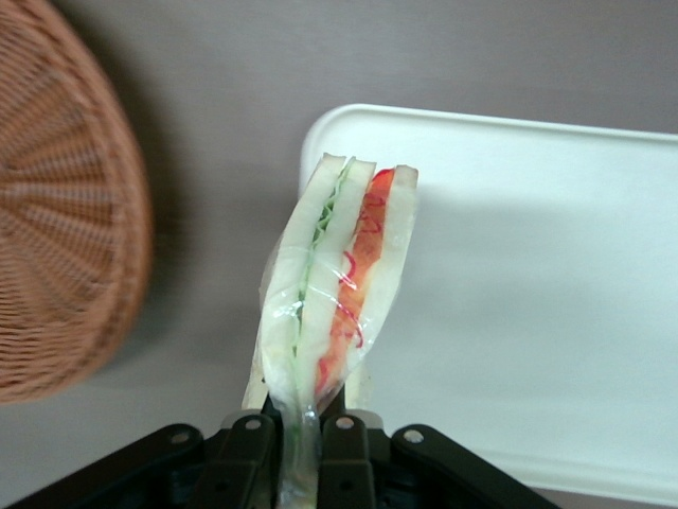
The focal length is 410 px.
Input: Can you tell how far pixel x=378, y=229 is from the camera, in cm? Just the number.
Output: 16.6
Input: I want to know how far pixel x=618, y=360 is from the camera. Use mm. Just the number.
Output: 292
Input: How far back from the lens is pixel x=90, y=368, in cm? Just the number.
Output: 26.8
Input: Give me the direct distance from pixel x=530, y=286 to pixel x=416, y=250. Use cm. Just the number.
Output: 8.2
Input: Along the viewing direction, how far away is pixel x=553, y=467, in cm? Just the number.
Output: 32.4
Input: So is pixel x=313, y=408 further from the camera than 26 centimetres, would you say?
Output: No
